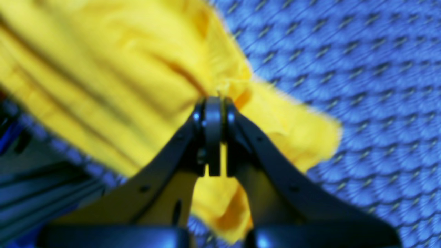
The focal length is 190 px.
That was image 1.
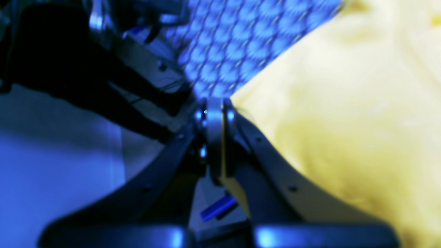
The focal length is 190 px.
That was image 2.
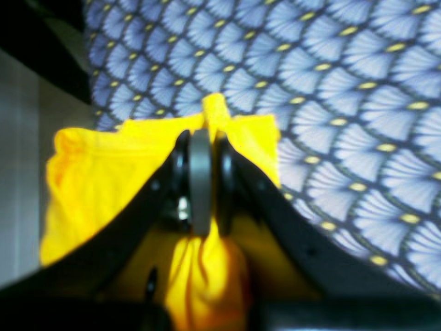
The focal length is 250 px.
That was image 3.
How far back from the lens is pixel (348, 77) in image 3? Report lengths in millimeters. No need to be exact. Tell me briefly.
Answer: Its depth is about 150 millimeters.
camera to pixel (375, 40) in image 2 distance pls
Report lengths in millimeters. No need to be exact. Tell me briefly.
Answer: It's 143 millimeters away.
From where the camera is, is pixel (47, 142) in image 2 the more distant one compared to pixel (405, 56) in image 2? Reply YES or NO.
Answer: YES
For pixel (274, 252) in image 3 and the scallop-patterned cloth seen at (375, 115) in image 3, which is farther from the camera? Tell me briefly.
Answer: The scallop-patterned cloth seen at (375, 115) in image 3, I'd say.
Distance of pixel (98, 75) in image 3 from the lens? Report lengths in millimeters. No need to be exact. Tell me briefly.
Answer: Close to 210 millimeters.
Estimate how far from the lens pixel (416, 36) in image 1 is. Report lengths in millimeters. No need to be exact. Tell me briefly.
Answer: 202 millimeters or so.
